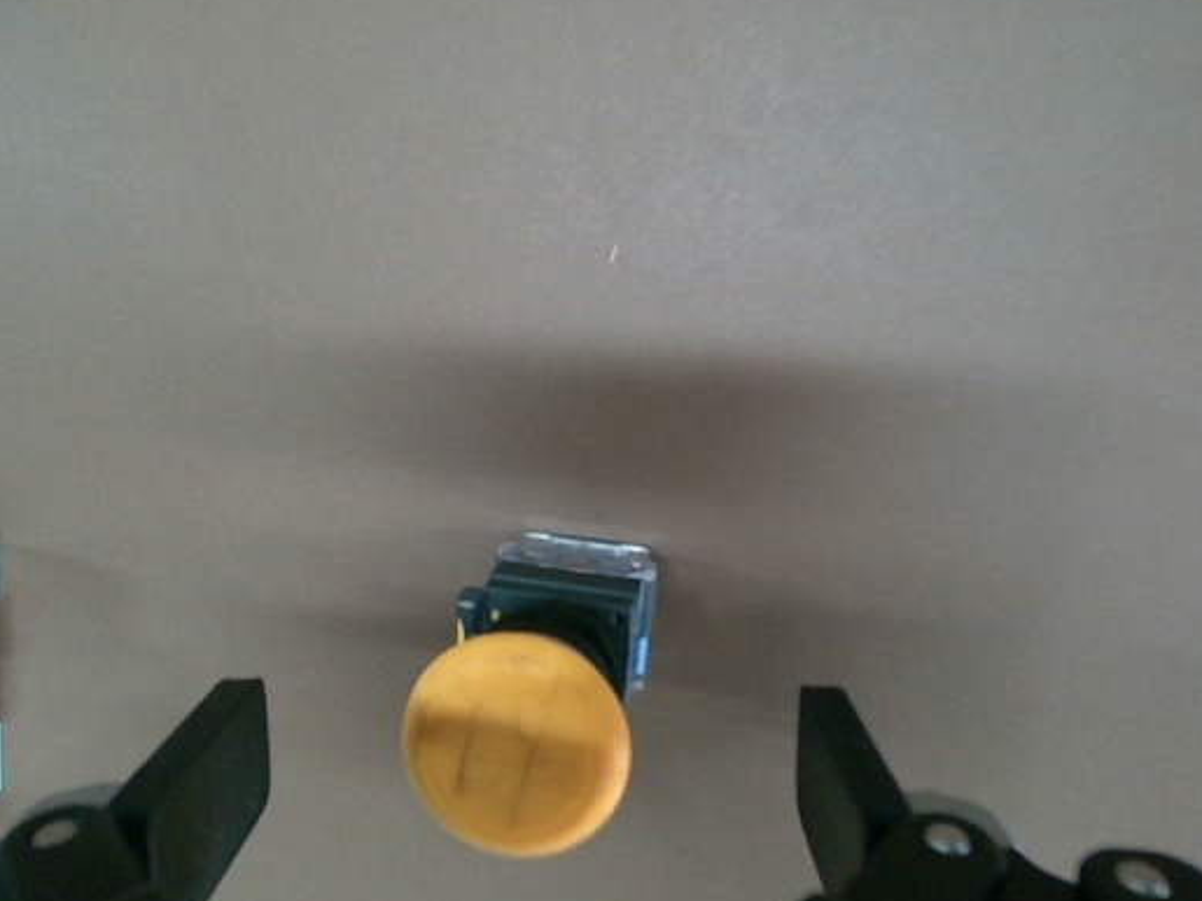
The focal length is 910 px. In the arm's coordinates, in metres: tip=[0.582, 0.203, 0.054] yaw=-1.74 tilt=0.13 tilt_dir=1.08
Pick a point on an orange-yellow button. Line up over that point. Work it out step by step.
Orange-yellow button: at (514, 743)
Where the gripper would land: (541, 708)
Error right in the image ≈ -0.001 m
Error up in the image ≈ 0.003 m
Image right, in the arm's axes = (cos(yaw), sin(yaw)) = (cos(-1.74), sin(-1.74)) = (-0.168, -0.986)
Image up, in the arm's axes = (-sin(yaw), cos(yaw)) = (0.986, -0.168)
Move = error right × image right + error up × image up = -0.001 × (-0.168, -0.986) + 0.003 × (0.986, -0.168) = (0.003, 0.000) m
Goal = tip + move = (0.582, 0.203) + (0.003, 0.000) = (0.585, 0.203) m
Distance to move = √(0.003² + 0.000²) = 0.003 m
Lined up to begin with (within 0.02 m)? 0.003 < 0.02, so yes
